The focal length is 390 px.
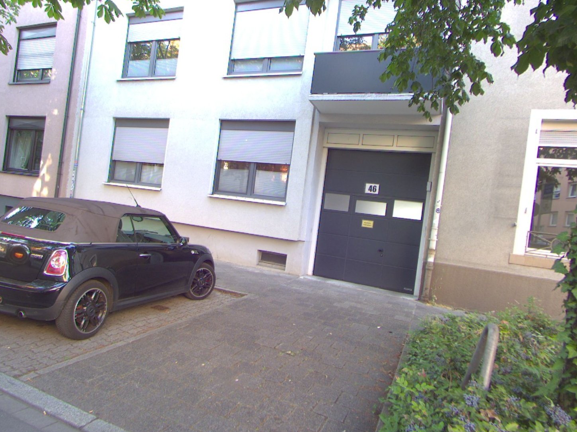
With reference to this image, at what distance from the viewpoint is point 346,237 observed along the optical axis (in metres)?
9.42

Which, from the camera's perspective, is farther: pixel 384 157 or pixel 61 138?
pixel 61 138

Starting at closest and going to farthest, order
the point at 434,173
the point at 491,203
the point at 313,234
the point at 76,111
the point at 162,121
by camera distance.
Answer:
the point at 491,203 < the point at 434,173 < the point at 313,234 < the point at 162,121 < the point at 76,111

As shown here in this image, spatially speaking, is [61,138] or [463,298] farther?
[61,138]

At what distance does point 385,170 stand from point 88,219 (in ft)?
21.9

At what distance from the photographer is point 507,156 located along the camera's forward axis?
7762 mm

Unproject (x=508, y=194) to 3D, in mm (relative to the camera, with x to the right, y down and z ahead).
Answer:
(4158, -380, 7721)

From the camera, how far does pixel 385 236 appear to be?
29.8 ft

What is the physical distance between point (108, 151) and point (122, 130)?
2.47 feet

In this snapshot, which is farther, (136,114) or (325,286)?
(136,114)

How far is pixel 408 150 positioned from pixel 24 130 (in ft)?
41.5

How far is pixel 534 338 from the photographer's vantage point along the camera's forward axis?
533 centimetres

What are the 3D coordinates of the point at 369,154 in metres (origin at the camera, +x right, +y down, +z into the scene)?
(1.88, -1.38, 9.37)

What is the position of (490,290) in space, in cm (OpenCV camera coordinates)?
(382, 137, 770)

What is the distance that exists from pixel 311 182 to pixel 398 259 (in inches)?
101

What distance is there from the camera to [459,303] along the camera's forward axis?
25.8 feet

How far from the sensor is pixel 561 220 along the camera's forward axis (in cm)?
762

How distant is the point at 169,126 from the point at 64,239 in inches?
283

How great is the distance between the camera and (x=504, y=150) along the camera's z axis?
25.5 feet

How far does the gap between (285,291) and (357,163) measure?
363cm

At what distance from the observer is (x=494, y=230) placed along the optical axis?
25.5 ft

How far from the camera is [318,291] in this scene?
7.91m

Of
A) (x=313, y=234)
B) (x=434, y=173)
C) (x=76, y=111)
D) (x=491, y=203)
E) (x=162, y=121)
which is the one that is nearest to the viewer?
(x=491, y=203)
